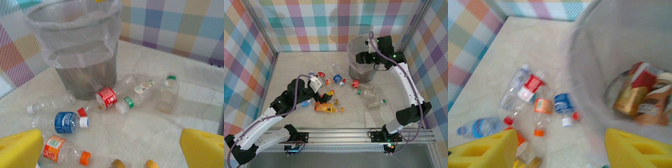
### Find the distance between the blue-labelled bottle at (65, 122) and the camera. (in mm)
378

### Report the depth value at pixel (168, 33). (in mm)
697

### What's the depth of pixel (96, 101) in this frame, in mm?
496

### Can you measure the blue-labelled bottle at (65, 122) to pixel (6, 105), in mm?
309

